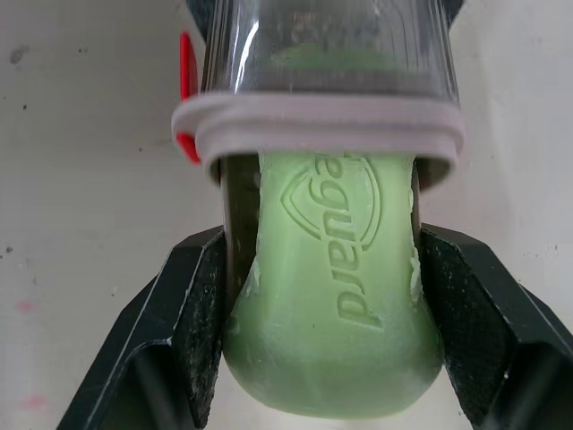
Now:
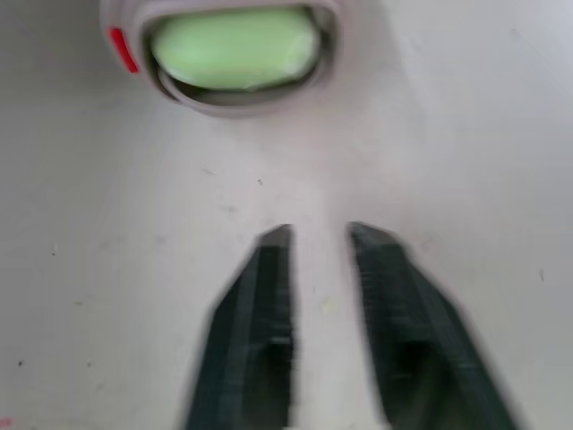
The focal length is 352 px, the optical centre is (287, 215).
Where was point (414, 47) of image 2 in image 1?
[497, 82]
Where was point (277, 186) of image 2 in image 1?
hidden
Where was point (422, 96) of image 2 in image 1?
[498, 141]
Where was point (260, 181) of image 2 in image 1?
hidden
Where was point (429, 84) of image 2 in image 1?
[507, 128]
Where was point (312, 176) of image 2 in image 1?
hidden
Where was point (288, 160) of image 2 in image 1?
hidden
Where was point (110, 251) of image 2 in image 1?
hidden
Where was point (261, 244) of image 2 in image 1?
on the gripper
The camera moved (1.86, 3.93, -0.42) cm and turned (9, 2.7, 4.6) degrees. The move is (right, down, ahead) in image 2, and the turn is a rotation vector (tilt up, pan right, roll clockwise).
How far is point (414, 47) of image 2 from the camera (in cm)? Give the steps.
Match in image 1: (497, 82)
Lens distortion: small
With the camera's turn undone = (497, 82) rotated by (-9, -2.7, -4.6) degrees = (458, 130)
Parallax in y = 130 - 47 = 83 px
Pixels from centre = 130 - 215 = -85 px
Depth = (focal length * move down - pixels from centre * move ahead) / parallax = (352 * 3.93 - (-85) * (-0.42)) / 83 = (1383.36 - 35.7) / 83 = 1347.66 / 83 = 16.2 cm
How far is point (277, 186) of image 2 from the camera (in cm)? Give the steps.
Match in image 1: hidden, so can't triangulate
Depth by eye ≈ 13.9 cm
